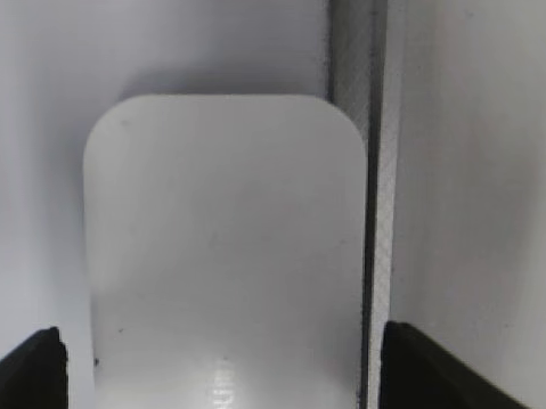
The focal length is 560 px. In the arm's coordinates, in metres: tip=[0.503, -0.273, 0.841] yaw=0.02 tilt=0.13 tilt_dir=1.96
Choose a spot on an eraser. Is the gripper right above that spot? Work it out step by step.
Eraser: at (225, 300)
Going straight down, the gripper lands at: (222, 335)
Offset right in the image: about 0.001 m
Offset up in the image: about 0.008 m
Image right, in the arm's axes = (cos(yaw), sin(yaw)) = (cos(0.02), sin(0.02)) = (1.000, 0.020)
Image up, in the arm's axes = (-sin(yaw), cos(yaw)) = (-0.020, 1.000)
Move = offset right * image right + offset up * image up = 0.001 * (1.000, 0.020) + 0.008 * (-0.020, 1.000) = (0.001, 0.008) m
Target = tip + move = (0.503, -0.273) + (0.001, 0.008) = (0.504, -0.265) m
Distance to move = sqrt(0.001^2 + 0.008^2) = 0.008 m
Lined up (within 0.02 m)? 0.008 < 0.02, so yes
